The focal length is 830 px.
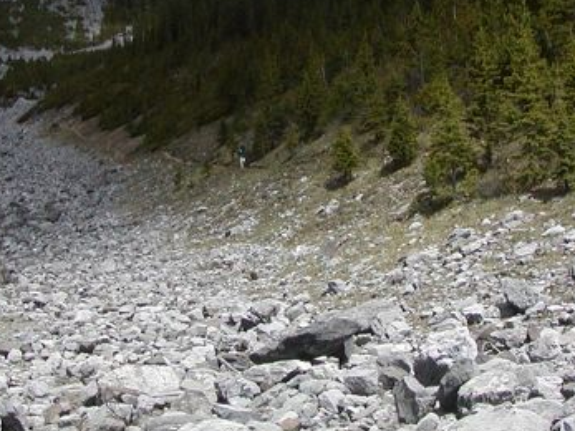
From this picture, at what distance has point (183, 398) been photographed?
11.3 m

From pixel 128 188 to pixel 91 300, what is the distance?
66.5 feet

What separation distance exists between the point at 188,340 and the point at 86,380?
92.0 inches

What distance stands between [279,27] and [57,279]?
3412 centimetres

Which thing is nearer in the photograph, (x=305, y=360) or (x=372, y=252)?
(x=305, y=360)

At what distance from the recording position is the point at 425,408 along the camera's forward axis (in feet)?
32.6

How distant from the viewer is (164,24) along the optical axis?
77750mm

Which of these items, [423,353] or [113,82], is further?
[113,82]

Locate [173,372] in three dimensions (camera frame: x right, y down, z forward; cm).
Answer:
(-170, 231, 1238)

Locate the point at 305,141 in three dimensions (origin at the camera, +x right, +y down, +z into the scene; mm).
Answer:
(702, -2893, 32356)

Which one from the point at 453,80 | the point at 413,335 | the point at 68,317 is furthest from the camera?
the point at 453,80

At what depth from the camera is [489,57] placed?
81.1 ft

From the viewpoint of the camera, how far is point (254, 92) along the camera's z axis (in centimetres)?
4263

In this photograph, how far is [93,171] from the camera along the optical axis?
46.4m

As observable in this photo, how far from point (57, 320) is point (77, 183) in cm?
2650

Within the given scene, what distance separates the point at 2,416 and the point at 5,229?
20653mm

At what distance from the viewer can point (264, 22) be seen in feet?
201

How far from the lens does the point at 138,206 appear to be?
3411 cm

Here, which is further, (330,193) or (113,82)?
(113,82)

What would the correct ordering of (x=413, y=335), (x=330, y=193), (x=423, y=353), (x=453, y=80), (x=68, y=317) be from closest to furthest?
(x=423, y=353) → (x=413, y=335) → (x=68, y=317) → (x=330, y=193) → (x=453, y=80)

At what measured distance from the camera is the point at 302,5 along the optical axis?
57783mm

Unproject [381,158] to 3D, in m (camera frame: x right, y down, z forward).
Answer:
(2.98, -1.83, 26.51)

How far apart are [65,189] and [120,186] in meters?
3.00
